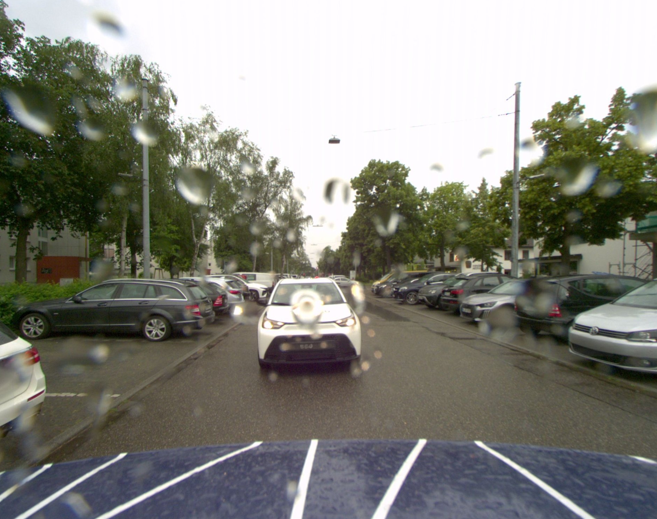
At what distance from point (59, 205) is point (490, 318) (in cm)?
2221

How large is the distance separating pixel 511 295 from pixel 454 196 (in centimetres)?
2821

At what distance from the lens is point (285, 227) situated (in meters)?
38.2

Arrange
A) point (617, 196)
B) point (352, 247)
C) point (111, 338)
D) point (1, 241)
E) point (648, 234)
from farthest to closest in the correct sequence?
point (352, 247) → point (1, 241) → point (648, 234) → point (617, 196) → point (111, 338)

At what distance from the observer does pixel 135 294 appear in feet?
24.4

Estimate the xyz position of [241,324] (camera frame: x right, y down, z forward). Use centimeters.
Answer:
(-311, 231, 1103)

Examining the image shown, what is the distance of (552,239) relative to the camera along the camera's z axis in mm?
19992

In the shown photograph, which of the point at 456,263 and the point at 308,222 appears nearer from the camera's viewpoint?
the point at 308,222

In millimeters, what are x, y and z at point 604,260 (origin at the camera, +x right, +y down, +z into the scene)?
(22592, 167, 27359)

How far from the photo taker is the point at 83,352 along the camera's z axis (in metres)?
6.54

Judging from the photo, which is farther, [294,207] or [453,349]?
[294,207]

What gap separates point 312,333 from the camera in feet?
15.6

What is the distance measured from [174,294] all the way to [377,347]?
5.01m

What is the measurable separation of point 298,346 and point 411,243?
28.8 m

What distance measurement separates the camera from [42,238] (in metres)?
30.5

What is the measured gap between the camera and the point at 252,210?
35.5 metres

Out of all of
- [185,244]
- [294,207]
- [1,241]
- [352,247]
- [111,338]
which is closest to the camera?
[111,338]

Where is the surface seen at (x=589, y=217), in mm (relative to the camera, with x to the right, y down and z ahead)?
(12481, -1988, 16137)

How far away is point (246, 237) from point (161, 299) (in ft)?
88.5

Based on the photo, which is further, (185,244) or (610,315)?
(185,244)

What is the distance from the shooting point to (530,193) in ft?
57.8

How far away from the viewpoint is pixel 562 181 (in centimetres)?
1833

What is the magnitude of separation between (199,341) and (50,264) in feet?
104
